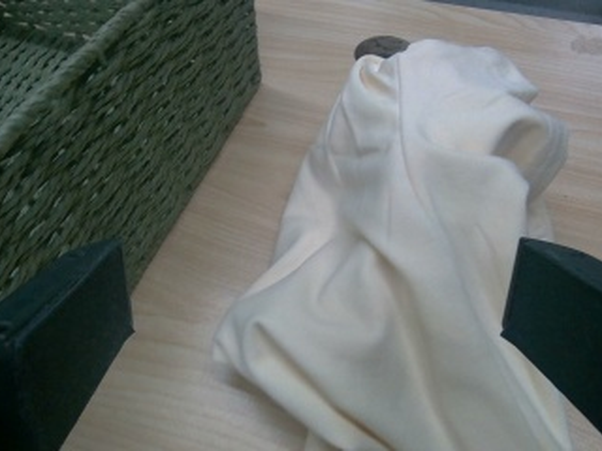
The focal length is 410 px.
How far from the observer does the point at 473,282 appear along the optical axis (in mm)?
156

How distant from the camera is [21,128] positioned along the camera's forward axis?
0.126 m

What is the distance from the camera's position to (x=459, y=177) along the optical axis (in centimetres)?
16.3

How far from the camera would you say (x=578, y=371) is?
7.6 centimetres

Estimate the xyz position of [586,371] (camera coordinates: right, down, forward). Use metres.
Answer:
(0.051, 0.026, 0.075)

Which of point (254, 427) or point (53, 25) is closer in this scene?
point (254, 427)

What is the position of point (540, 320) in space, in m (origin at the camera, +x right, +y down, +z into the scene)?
(0.048, 0.019, 0.084)

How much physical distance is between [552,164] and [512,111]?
4.1cm

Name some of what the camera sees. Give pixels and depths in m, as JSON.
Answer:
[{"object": "crumpled cloth", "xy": [420, 233], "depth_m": 0.152}]

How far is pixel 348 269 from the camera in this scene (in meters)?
0.160

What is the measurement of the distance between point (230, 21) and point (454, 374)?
215mm

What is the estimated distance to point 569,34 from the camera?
33.2cm

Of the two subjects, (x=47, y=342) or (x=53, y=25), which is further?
(x=53, y=25)

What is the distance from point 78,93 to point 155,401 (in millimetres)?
142

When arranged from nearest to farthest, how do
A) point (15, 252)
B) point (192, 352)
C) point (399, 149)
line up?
point (15, 252), point (399, 149), point (192, 352)

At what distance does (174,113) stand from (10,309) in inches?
6.42

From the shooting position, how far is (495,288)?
0.514ft

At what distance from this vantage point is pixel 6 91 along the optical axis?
310mm
